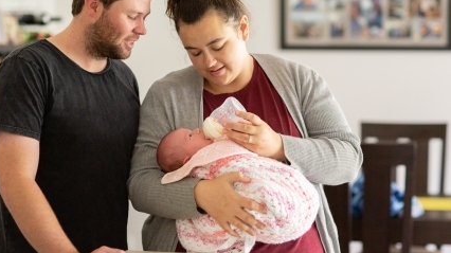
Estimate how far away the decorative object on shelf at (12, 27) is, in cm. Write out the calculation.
Endpoints: (7, 14), (16, 45)
True size ~ 18.3 cm
Size in pixels = sqrt((16 - 7)**2 + (45 - 14)**2) = 32 px
Focal length ~ 800 px
Depth = focal length * true size / size in pixels = 800 * 18.3 / 32 = 457.5 cm
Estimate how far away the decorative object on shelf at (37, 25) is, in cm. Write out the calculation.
Endpoints: (17, 20), (62, 20)
True size ~ 26.7 cm
Size in pixels = 62 - 17 = 45 px
Depth = focal length * true size / size in pixels = 800 * 26.7 / 45 = 474.7 cm
